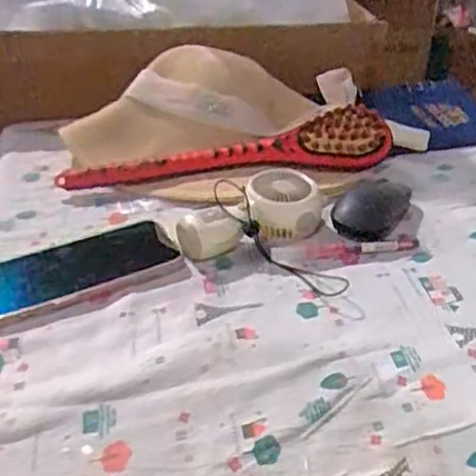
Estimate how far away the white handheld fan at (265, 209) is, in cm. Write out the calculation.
Opposite edges: (175, 225), (323, 199)
Physical size across the view ≈ 13.2 cm
Size in pixels = √((323 - 175)² + (225 - 199)²) = 150 px
Focal length ≈ 670 px
Distance from the camera = focal length × physical size / size in pixels = 670 × 13.2 / 150 = 59.0 cm
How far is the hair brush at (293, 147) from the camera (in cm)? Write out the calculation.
Opposite edges: (64, 170), (392, 147)
Physical size across the view ≈ 33.4 cm
Size in pixels = √((392 - 64)² + (170 - 147)²) = 329 px
Distance from the camera = focal length × physical size / size in pixels = 670 × 33.4 / 329 = 68.0 cm
